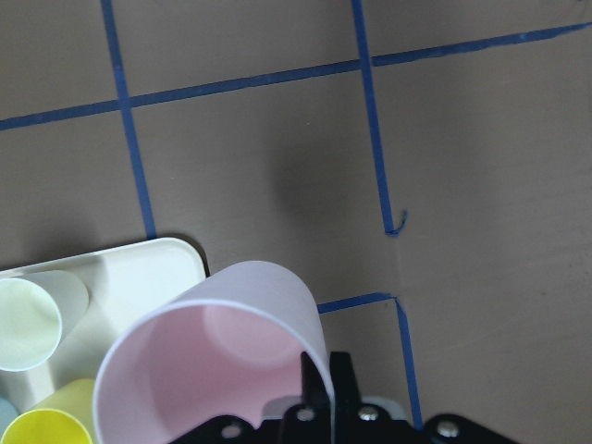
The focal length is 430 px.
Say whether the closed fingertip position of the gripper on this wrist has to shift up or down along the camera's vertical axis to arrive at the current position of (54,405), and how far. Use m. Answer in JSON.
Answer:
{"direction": "down", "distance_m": 0.097}

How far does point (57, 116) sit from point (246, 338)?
327 millimetres

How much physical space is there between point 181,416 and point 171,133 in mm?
309

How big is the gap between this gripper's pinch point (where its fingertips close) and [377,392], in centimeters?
33.9

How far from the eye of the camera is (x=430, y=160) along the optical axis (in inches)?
17.58

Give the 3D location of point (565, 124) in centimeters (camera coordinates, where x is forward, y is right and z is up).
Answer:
(45.5, 28.4, 10.6)

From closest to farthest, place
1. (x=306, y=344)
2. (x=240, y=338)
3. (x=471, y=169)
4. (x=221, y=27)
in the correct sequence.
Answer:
(x=306, y=344) → (x=240, y=338) → (x=221, y=27) → (x=471, y=169)

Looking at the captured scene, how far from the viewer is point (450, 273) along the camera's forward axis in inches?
18.12

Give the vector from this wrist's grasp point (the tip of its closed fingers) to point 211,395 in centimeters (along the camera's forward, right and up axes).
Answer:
(3.2, -5.1, -1.9)

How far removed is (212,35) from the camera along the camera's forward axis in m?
0.417

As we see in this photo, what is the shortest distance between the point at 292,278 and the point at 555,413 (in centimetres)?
45.0

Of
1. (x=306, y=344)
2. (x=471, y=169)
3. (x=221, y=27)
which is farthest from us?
(x=471, y=169)

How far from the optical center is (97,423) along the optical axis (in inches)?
5.43

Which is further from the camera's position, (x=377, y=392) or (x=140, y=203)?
(x=377, y=392)

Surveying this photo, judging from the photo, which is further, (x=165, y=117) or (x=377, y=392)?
(x=377, y=392)

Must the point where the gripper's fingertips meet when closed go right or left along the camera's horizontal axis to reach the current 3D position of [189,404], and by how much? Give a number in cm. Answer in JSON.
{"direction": "left", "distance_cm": 5.8}

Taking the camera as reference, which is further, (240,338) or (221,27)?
(221,27)

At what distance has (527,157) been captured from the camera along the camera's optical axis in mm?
455

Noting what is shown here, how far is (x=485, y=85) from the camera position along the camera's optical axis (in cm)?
44.4

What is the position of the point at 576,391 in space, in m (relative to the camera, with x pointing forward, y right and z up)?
(0.486, 0.317, -0.191)

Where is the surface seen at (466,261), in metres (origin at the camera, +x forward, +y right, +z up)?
(0.460, 0.181, -0.040)

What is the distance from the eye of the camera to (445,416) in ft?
0.358

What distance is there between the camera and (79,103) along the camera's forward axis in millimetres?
413

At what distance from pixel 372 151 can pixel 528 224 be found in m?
0.189

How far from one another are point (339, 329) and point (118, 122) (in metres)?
0.306

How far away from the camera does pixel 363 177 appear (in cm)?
44.2

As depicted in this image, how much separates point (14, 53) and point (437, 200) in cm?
44.0
